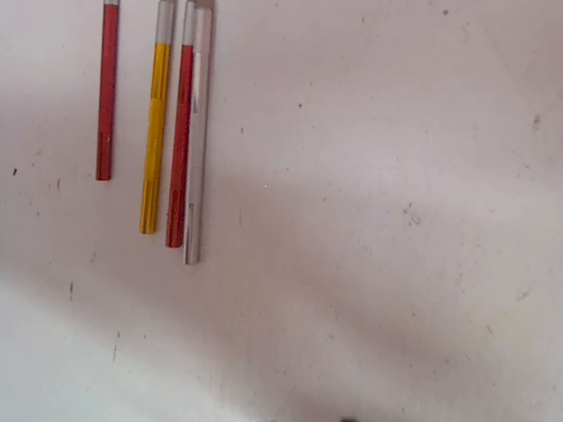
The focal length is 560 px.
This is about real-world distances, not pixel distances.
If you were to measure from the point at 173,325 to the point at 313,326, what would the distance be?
9.5 centimetres

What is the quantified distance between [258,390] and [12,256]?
0.829 ft

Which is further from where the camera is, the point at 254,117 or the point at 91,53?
the point at 91,53

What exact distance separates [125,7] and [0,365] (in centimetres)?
27.8

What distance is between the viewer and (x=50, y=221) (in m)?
0.39

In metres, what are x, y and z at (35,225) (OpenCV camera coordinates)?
(-0.170, 0.006, 0.404)

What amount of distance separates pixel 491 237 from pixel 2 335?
1.269ft

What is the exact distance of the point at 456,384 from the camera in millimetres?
197

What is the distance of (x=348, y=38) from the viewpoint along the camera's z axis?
215mm

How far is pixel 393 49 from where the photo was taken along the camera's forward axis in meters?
0.20

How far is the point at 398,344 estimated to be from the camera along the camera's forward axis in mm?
211

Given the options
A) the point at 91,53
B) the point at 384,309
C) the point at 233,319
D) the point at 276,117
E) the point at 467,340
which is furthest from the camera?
the point at 91,53

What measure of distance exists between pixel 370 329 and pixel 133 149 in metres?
0.17

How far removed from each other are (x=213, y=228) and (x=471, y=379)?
0.450 ft

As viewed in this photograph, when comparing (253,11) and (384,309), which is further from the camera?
(253,11)

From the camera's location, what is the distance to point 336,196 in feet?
0.74

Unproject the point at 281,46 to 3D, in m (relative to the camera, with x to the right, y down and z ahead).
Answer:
(0.000, -0.068, 0.240)

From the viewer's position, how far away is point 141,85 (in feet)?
1.02

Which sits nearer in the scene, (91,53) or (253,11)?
(253,11)

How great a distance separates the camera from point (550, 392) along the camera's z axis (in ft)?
0.57

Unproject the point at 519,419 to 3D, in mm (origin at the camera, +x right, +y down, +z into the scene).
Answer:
(76, 61, 183)

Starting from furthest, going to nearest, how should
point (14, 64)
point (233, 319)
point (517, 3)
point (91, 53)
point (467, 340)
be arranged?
1. point (14, 64)
2. point (91, 53)
3. point (233, 319)
4. point (467, 340)
5. point (517, 3)

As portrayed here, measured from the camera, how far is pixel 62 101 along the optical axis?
1.217 ft
